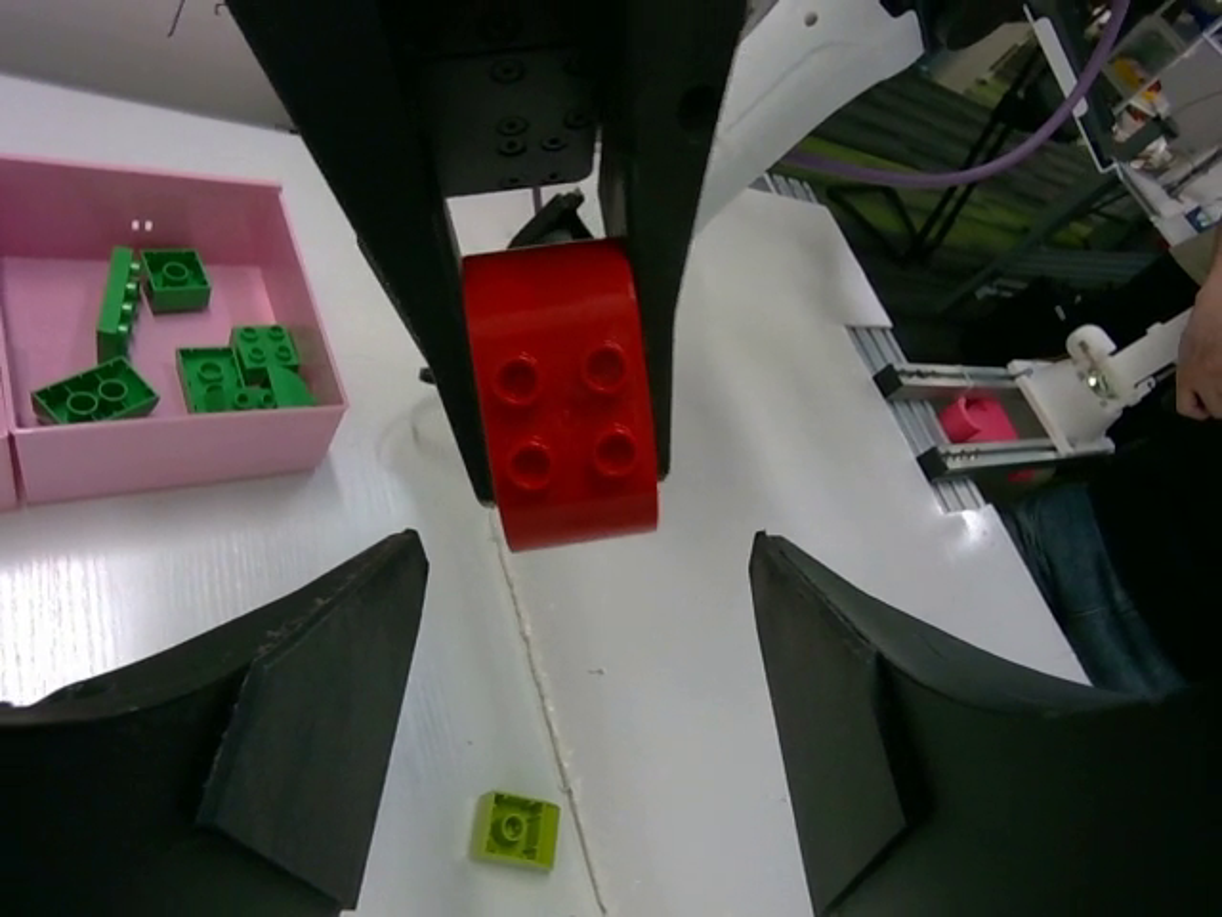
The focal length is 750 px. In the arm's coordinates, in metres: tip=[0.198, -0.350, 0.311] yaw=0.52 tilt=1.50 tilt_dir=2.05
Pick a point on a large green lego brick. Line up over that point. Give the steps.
Large green lego brick: pixel (516, 826)
Going straight down, the gripper lands at: (336, 814)
Error right in the image ≈ 0.094 m
Error up in the image ≈ 0.001 m
Image right, in the arm's axes = (cos(yaw), sin(yaw)) = (cos(0.52), sin(0.52)) = (0.868, 0.497)
Image up, in the arm's axes = (-sin(yaw), cos(yaw)) = (-0.497, 0.868)
Move = error right × image right + error up × image up = 0.094 × (0.868, 0.497) + 0.001 × (-0.497, 0.868) = (0.081, 0.048) m
New position = tip + move = (0.198, -0.350) + (0.081, 0.048) = (0.279, -0.302) m
Distance to move = √(0.081² + 0.048²) = 0.094 m
Lined up already (within 0.02 m)? 0.094 ≥ 0.02, so no
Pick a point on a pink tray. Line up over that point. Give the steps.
Pink tray: pixel (65, 214)
Going straight down, the gripper lands at: (336, 814)
Error right in the image ≈ -0.216 m
Error up in the image ≈ 0.287 m
Image right, in the arm's axes = (cos(yaw), sin(yaw)) = (cos(0.52), sin(0.52)) = (0.868, 0.497)
Image up, in the arm's axes = (-sin(yaw), cos(yaw)) = (-0.497, 0.868)
Move = error right × image right + error up × image up = -0.216 × (0.868, 0.497) + 0.287 × (-0.497, 0.868) = (-0.330, 0.142) m
New position = tip + move = (0.198, -0.350) + (-0.330, 0.142) = (-0.132, -0.208) m
Distance to move = √((-0.330)² + 0.142²) = 0.359 m
Lined up already (within 0.02 m)? 0.359 ≥ 0.02, so no
